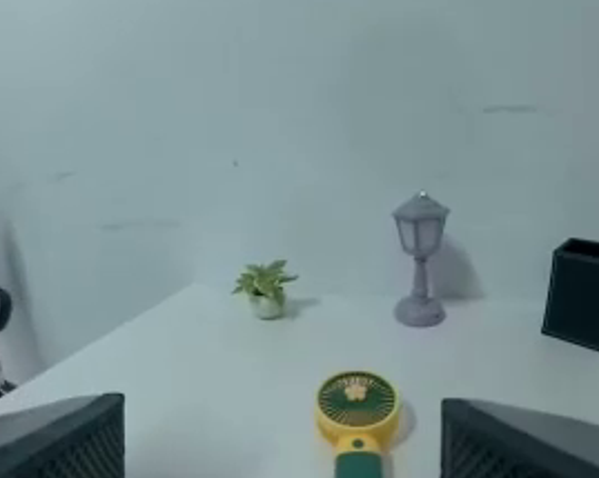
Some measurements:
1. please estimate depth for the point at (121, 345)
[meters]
Roughly 0.473 m.
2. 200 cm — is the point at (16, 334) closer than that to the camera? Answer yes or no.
Yes
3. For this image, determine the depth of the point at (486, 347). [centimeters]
The point at (486, 347) sits about 40.2 cm away.
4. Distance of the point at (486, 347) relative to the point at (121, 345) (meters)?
It's about 0.524 m.
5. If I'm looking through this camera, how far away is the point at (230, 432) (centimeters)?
The point at (230, 432) sits about 30.7 cm away.
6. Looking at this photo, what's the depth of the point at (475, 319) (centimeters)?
It's 47.4 cm away.
